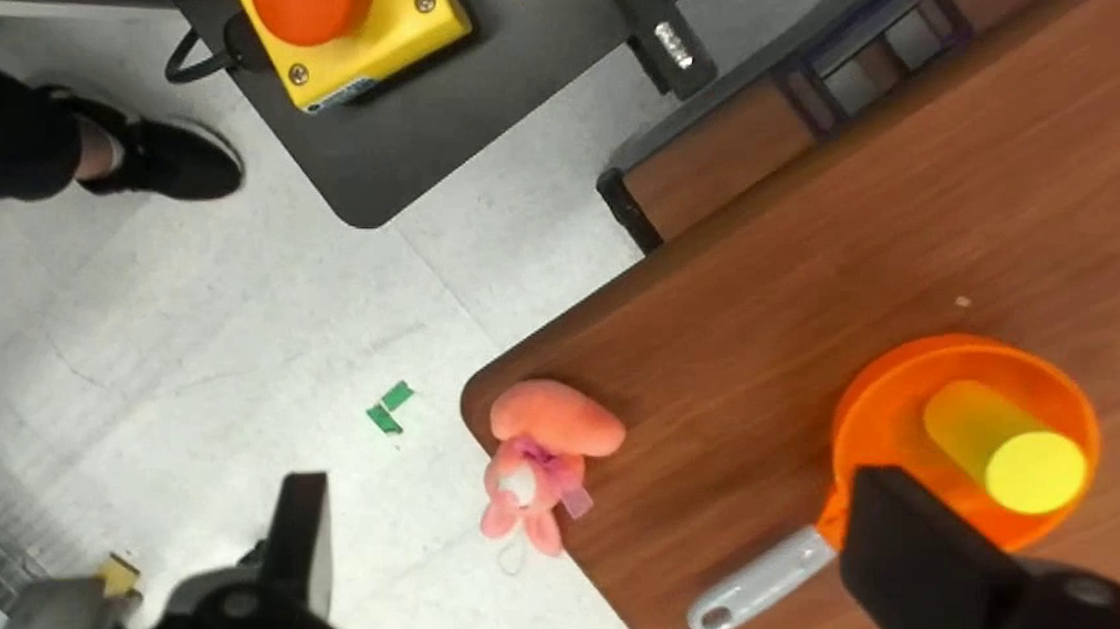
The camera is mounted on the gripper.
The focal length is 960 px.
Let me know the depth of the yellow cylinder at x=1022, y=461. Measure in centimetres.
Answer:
I'd say 32 centimetres.
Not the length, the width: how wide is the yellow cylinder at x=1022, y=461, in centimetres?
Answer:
That'd be about 3 centimetres.
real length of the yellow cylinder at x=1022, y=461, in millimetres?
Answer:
I'd put the yellow cylinder at x=1022, y=461 at 61 millimetres.
